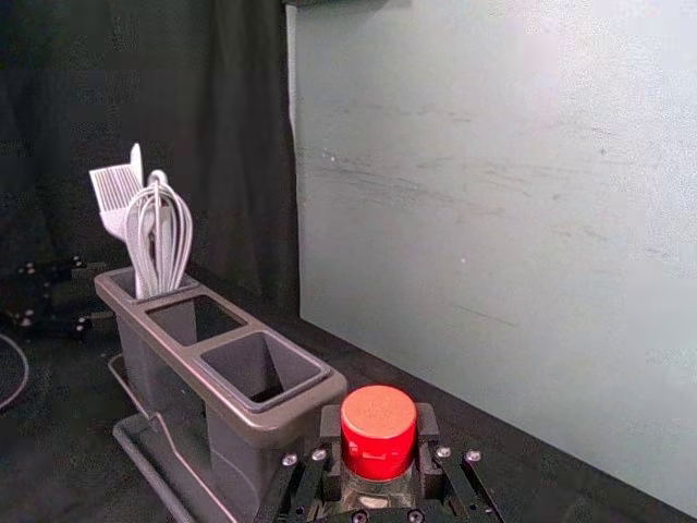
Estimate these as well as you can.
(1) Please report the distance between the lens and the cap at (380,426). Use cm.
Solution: 13.8 centimeters
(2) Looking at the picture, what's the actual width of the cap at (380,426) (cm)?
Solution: 2.5 centimeters
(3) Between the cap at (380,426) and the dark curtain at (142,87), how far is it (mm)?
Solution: 848 millimeters
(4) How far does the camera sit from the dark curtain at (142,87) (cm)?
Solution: 78.9 centimeters
